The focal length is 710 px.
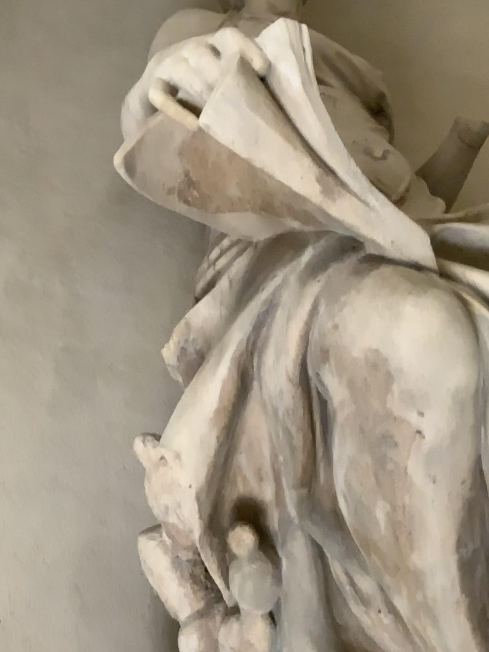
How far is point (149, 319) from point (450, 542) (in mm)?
1366

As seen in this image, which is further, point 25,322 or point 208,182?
point 25,322

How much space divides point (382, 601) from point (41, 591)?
0.87 meters

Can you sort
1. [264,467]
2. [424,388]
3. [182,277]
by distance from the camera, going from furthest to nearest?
[182,277] → [264,467] → [424,388]

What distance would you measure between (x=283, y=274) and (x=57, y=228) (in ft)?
3.87

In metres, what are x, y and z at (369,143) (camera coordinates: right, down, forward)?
(0.35, -0.52, 2.03)

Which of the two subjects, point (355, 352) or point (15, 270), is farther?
point (15, 270)

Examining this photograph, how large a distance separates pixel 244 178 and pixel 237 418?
0.48 m

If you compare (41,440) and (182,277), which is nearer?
(41,440)

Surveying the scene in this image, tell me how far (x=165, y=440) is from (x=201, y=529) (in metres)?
0.18

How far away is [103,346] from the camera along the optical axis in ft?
7.24

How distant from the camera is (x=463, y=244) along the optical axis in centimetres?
141

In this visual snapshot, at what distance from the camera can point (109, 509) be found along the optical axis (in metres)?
1.99

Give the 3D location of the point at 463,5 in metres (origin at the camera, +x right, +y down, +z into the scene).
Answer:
(1.01, -1.47, 3.30)

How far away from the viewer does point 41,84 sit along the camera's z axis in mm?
2488

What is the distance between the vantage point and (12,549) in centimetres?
176

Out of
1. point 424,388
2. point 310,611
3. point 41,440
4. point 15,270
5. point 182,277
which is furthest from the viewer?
point 182,277

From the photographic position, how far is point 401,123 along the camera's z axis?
10.3ft

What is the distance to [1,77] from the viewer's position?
2361 millimetres

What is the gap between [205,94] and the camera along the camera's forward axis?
1238 mm

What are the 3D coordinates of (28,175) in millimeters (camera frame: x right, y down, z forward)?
(-705, -490, 2284)

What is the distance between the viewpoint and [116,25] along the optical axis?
2882mm

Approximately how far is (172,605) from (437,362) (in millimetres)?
820
